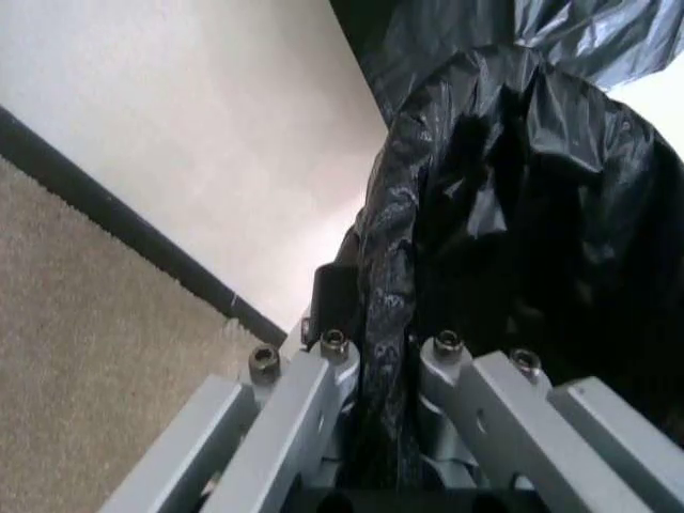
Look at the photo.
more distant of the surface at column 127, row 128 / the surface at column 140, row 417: The surface at column 140, row 417
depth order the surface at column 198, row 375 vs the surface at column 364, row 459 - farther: The surface at column 198, row 375
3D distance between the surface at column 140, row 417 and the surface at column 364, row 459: 505 mm
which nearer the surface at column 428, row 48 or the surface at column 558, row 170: The surface at column 558, row 170
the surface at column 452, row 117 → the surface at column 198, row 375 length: 571 mm
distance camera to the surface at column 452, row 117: 127 mm
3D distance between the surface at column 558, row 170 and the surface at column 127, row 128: 408 mm
